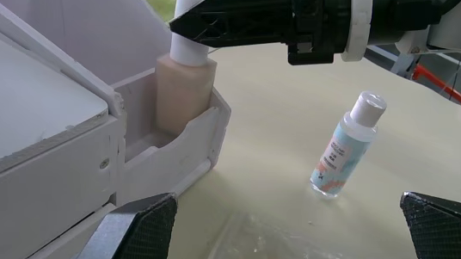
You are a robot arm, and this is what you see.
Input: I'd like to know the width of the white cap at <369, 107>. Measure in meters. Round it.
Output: 0.02 m.
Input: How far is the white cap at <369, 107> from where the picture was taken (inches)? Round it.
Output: 10 in.
